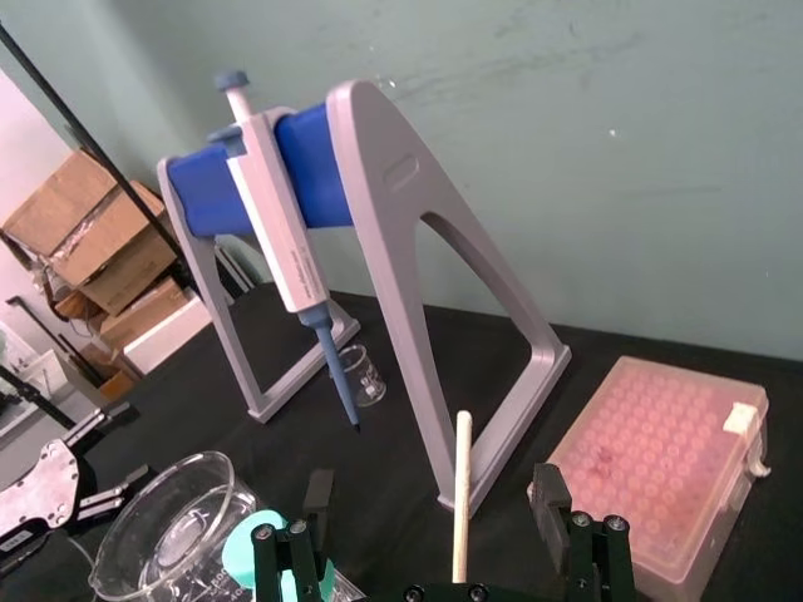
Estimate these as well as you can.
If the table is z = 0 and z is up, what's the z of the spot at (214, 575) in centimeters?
9.5 cm.
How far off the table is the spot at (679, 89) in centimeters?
9.6 cm.
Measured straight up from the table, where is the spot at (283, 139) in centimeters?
26.0 cm.
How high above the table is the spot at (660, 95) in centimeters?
9.4 cm.
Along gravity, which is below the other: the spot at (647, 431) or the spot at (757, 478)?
The spot at (757, 478).
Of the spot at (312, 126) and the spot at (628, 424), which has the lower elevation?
The spot at (628, 424).
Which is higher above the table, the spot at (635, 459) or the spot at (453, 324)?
The spot at (635, 459).
